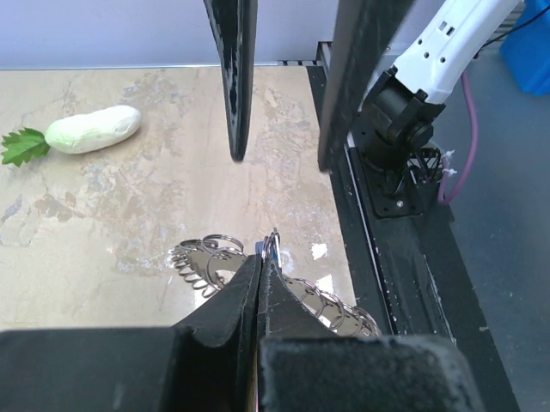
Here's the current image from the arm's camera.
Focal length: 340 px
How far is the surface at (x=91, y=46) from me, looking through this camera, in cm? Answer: 61.4 cm
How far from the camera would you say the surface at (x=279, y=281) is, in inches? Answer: 4.4 in
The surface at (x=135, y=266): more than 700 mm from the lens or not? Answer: no
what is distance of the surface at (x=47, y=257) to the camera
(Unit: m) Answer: 0.416 m
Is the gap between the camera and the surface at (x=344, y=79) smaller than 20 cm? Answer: yes
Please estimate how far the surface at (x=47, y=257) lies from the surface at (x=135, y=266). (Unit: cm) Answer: 11.1 cm
